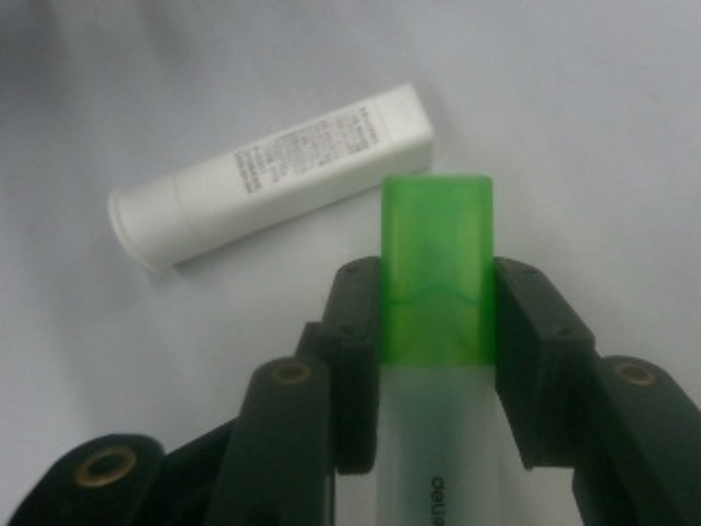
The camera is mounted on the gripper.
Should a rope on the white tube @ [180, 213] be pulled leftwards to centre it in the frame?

No.

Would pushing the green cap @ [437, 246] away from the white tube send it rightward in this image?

Yes.

